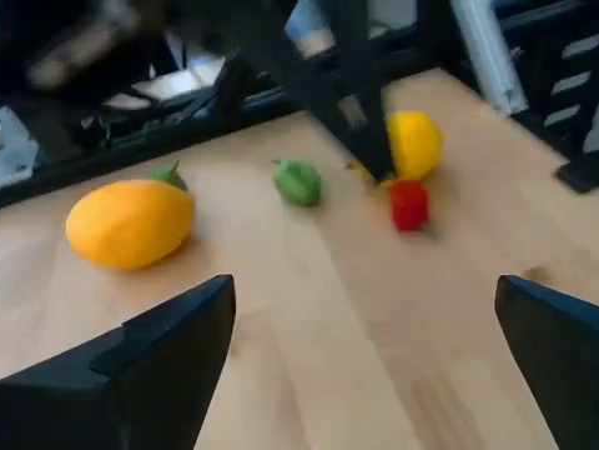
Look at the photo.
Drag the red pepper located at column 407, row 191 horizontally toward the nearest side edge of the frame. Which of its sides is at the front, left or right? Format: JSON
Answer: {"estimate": "right"}
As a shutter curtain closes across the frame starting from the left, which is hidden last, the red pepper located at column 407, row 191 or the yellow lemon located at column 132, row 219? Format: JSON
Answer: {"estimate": "the red pepper"}
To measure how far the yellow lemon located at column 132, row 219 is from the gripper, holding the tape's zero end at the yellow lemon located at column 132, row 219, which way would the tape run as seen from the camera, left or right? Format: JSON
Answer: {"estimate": "right"}
